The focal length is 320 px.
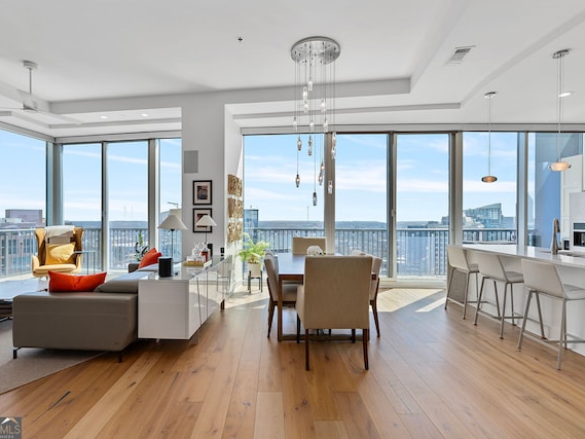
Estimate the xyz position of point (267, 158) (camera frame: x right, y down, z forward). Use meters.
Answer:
(-0.47, -1.14, 5.93)

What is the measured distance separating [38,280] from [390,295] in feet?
17.0

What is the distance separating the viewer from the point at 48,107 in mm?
5139

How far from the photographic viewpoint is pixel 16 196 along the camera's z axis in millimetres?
5776

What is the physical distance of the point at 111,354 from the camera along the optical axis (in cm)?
280

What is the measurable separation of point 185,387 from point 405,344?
2.07 m

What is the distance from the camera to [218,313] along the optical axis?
4118 millimetres

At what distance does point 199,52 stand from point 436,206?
4.61 meters

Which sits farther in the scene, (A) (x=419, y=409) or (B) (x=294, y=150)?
(B) (x=294, y=150)

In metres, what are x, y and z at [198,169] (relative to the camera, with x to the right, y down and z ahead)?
(-1.42, -0.76, 4.77)

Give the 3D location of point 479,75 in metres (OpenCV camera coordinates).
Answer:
(2.26, -1.74, 3.89)

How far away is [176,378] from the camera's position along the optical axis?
2.41 m

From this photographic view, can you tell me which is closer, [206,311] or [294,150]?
[206,311]

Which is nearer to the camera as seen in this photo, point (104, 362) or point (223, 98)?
point (104, 362)

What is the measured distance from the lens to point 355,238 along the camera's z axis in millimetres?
6016

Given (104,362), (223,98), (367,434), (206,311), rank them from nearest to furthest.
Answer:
(367,434) < (104,362) < (206,311) < (223,98)

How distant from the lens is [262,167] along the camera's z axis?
19.4ft

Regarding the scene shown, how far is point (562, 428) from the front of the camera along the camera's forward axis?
1.91m

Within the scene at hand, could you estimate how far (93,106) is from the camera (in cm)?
505

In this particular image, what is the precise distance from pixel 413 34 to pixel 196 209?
11.6ft

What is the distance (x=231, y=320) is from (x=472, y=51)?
3.94m

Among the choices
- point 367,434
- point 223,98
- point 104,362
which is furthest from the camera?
point 223,98

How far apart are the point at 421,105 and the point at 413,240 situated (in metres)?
2.38
